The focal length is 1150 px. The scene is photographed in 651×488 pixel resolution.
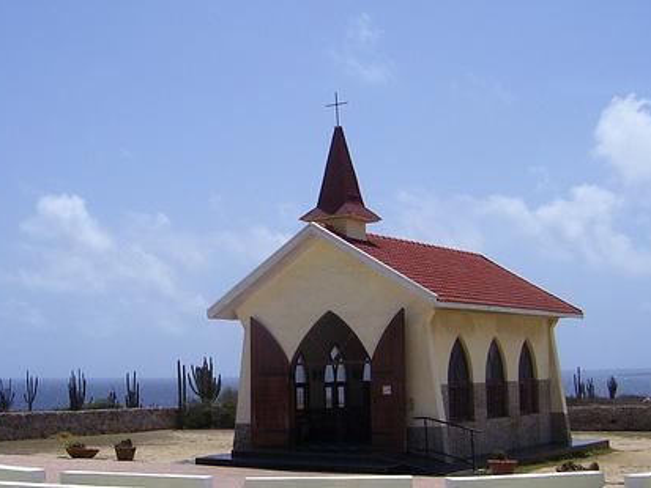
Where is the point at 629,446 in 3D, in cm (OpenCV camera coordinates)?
(759, 506, 2930)

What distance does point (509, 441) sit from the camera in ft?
85.2

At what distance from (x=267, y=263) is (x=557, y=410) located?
893cm

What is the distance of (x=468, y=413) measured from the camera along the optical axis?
2429 cm

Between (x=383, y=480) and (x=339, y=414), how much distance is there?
9467 mm

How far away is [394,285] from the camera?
23.1 meters

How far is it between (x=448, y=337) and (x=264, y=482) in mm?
8878

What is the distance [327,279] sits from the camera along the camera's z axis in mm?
23886

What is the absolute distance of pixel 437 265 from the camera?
2614 cm

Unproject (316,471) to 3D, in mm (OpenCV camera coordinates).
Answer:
(-179, 4286, 21714)

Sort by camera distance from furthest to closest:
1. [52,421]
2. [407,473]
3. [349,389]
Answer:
[52,421] → [349,389] → [407,473]

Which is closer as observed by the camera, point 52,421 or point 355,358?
point 355,358

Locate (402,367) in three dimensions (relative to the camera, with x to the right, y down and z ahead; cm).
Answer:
(151, 243, 2274)

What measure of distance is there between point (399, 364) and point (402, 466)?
220cm

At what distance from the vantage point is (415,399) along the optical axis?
75.1ft

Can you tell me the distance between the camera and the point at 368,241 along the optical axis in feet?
83.7

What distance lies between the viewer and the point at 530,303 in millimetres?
27056

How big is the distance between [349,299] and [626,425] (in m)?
15.8

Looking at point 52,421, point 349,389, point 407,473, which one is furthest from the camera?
point 52,421

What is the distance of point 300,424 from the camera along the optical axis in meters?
24.5

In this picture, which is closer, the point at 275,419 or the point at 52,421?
the point at 275,419

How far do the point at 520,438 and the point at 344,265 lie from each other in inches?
251

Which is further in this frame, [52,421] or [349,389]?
[52,421]
